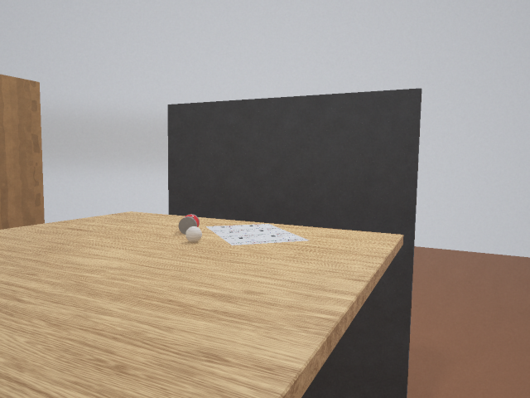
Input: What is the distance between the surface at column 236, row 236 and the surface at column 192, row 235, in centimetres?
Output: 14
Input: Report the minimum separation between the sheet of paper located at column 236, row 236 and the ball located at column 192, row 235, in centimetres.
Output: 6
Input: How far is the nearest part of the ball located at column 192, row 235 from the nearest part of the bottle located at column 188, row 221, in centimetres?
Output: 8
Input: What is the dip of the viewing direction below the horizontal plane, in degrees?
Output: 5
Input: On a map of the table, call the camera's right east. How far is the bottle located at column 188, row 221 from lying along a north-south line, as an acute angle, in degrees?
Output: 2
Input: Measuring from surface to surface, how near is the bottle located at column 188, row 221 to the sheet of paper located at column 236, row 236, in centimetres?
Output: 4
